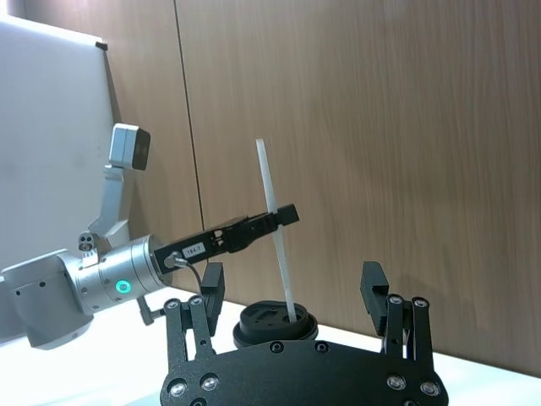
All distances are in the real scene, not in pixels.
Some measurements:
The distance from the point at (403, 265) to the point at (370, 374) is 37.0 centimeters.
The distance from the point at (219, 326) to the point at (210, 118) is 39.5 centimeters.
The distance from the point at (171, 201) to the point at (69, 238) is 29.5 centimeters.
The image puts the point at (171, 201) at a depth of 80.3 centimeters.
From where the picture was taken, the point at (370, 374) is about 10.5 centimeters away.
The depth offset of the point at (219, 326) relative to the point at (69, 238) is -25.4 centimeters.
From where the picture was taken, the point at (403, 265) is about 44.4 centimeters away.
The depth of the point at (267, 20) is 53.2 centimeters.
